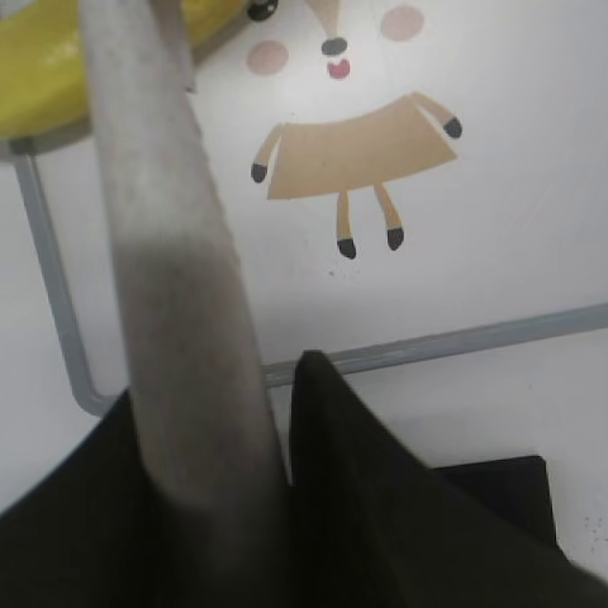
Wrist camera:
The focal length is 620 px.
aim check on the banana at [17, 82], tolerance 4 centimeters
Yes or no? No
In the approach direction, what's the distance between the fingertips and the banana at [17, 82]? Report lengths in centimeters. About 8.9 centimeters
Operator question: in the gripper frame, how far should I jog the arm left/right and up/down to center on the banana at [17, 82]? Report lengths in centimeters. Left by 6.1 centimeters and up by 5.1 centimeters
